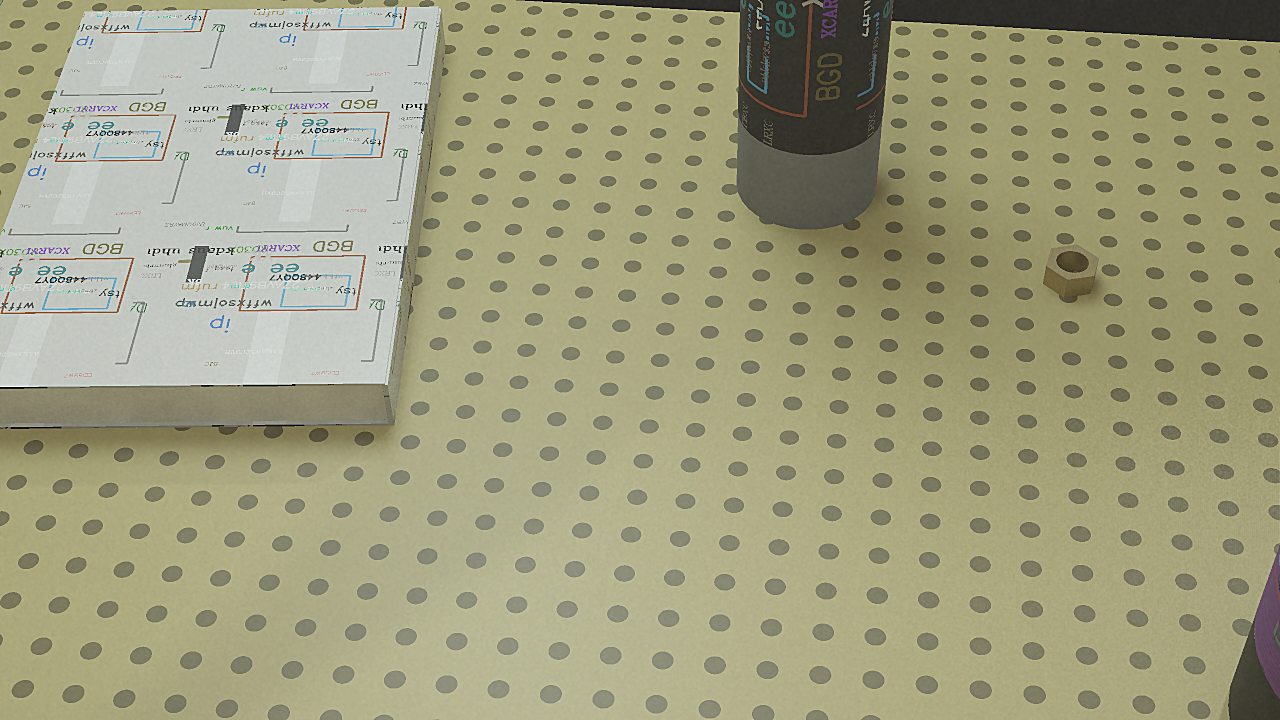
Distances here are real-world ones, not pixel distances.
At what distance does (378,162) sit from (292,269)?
0.071 metres

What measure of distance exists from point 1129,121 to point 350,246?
348mm

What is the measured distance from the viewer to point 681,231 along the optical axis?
778mm

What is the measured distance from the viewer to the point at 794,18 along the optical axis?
2.311 ft

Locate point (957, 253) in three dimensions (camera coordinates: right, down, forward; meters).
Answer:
(0.131, -0.044, 0.765)

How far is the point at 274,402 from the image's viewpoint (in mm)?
698

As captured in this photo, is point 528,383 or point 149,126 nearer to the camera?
point 528,383

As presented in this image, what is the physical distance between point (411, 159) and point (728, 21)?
19.0 cm

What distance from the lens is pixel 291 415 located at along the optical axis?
2.306 feet

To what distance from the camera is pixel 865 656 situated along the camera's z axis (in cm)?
62.4

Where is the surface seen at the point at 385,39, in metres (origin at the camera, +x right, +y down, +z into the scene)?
(-0.115, -0.145, 0.840)

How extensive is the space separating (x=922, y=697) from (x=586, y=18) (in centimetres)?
40.7

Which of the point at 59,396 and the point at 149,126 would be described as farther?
the point at 149,126

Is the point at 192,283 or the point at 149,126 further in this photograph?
the point at 149,126

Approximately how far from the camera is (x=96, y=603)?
647 millimetres

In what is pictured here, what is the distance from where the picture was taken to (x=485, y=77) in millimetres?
857

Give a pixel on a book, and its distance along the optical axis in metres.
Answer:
[221,221], 0.754 metres

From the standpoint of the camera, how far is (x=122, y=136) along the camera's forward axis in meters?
0.794
